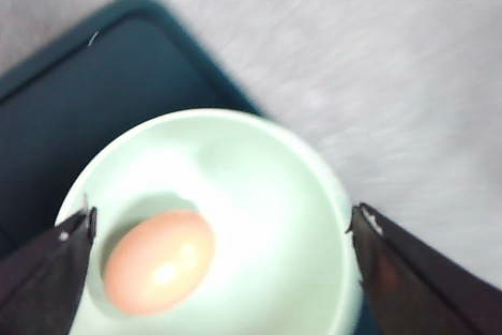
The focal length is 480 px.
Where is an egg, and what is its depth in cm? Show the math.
Location: (162, 259)
Edge pixels: (128, 231), (190, 293)
Size in pixels = √((190 - 128)² + (293 - 231)²) = 88 px
Real size ≈ 4.3 cm
Distance from the camera = focal length · real size / size in pixels = 480 · 4.3 / 88 = 23.5 cm
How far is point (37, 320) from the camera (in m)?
0.09
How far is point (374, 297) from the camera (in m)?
0.11
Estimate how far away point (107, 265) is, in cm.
24.0
